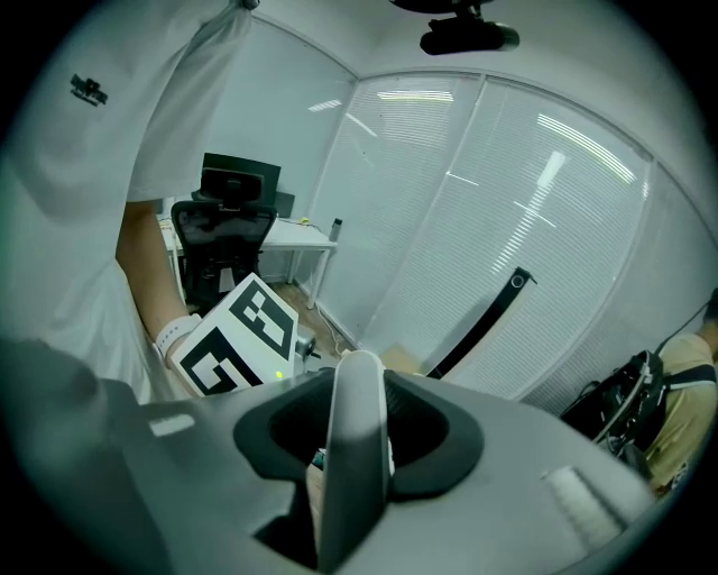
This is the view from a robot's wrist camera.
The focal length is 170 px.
closest to cam between the spot at pixel (452, 319) and the white desk located at (298, 234)? The spot at pixel (452, 319).
distance camera the black office chair located at (220, 243) 68.5 cm.
Length of the straight line joining the black office chair located at (220, 243) and the white desk located at (298, 234)? 64.4 cm.
What's the depth of the spot at pixel (377, 329) in this frame? 133.2 cm.
Which of the two, the spot at pixel (442, 158) or the spot at pixel (377, 308), is further from the camera? The spot at pixel (377, 308).
What's the camera depth reading for the spot at pixel (394, 298)? 119.7 cm.
